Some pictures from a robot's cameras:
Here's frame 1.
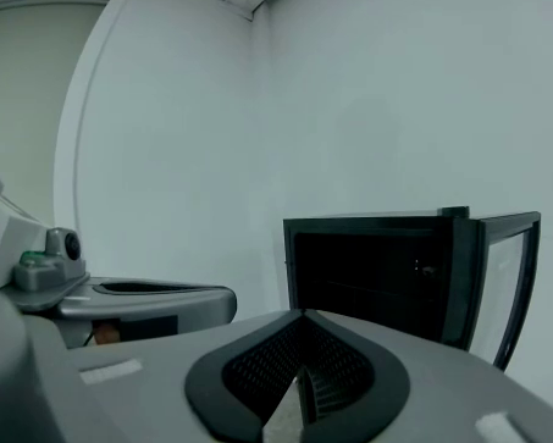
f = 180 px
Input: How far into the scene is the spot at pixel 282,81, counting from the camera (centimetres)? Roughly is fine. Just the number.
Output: 98
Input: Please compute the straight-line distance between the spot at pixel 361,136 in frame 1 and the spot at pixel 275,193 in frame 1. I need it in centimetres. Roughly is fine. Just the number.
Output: 58
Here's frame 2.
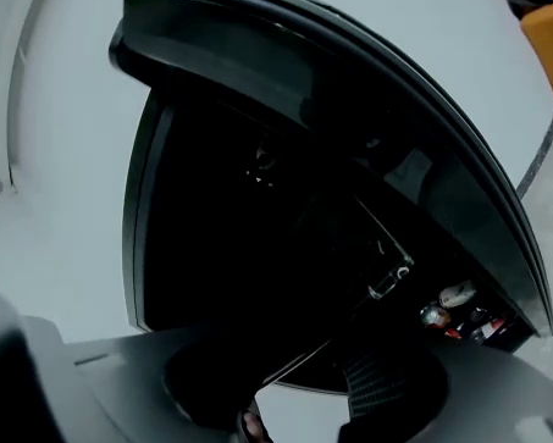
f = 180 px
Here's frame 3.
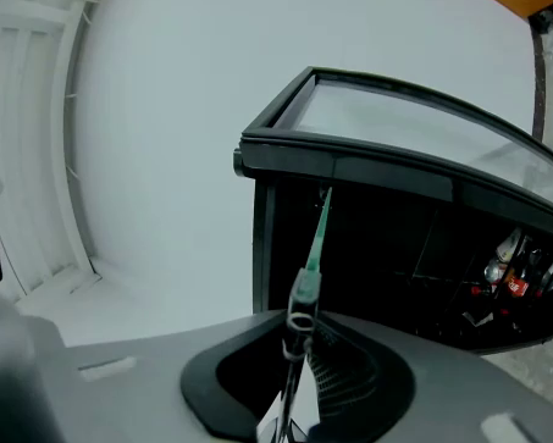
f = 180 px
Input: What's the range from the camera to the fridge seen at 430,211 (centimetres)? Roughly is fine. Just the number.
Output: 45
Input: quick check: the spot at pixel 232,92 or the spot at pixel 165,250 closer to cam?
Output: spot at pixel 232,92
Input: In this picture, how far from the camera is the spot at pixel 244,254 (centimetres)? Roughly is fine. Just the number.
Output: 82
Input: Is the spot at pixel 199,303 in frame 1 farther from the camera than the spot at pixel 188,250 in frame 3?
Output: no
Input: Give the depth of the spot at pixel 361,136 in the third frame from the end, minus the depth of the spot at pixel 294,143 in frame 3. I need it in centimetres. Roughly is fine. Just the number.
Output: 49
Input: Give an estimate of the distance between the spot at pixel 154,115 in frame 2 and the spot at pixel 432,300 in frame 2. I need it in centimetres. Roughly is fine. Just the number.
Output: 74
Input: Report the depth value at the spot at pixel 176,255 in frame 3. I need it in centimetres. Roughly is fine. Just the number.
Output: 97
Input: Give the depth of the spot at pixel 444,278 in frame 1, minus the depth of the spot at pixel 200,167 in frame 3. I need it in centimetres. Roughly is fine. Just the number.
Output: -55
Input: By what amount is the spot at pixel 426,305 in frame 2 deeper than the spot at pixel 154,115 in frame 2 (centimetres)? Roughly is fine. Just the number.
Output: 31
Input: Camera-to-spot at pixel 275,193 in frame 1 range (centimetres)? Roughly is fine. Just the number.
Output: 110
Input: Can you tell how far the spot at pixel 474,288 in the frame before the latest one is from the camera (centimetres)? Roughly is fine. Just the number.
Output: 34
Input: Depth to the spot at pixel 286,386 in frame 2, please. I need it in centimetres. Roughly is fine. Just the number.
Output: 26
